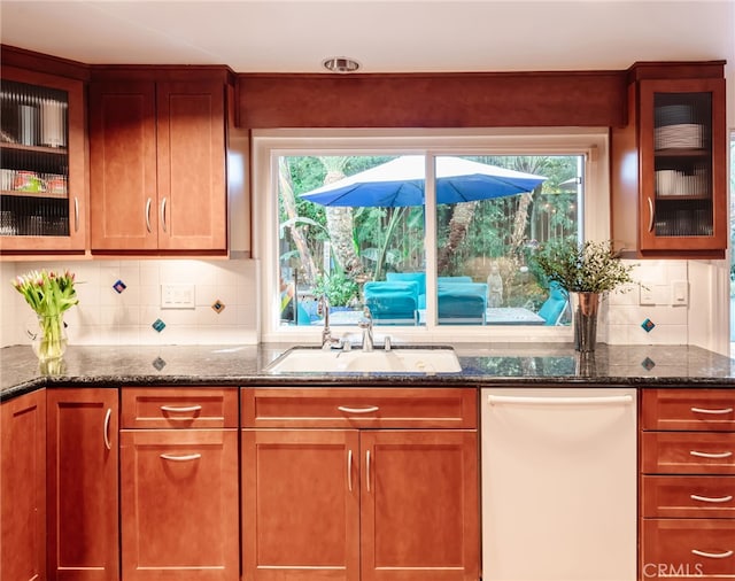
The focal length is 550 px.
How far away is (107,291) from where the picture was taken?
9.16ft

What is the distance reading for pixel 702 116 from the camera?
242 centimetres

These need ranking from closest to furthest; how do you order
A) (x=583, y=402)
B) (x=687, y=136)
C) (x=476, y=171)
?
(x=583, y=402), (x=687, y=136), (x=476, y=171)

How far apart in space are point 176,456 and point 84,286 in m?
1.20

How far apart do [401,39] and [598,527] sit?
2.04 m

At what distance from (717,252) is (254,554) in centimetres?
234

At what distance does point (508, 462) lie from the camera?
81.4 inches

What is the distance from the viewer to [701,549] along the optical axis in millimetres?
2020

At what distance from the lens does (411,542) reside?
6.81 ft

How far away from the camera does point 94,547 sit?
2.09 m

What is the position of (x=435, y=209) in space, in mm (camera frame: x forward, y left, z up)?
(2887, -361, 428)

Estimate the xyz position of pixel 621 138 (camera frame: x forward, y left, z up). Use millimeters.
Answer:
(2594, -1207, 722)

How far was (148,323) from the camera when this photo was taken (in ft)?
9.14

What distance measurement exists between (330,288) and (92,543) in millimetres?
1559

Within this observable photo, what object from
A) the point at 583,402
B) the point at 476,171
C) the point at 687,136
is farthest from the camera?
the point at 476,171

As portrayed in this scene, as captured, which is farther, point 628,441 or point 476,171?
point 476,171

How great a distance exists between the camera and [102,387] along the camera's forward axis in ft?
6.84

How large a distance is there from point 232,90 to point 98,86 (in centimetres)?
60

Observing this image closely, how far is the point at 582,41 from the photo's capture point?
7.32 ft

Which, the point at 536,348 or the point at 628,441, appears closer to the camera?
the point at 628,441

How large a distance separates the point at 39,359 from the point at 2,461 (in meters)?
0.60

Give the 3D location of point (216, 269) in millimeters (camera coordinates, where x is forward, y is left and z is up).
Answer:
(2799, 773, 109)

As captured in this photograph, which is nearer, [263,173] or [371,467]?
[371,467]
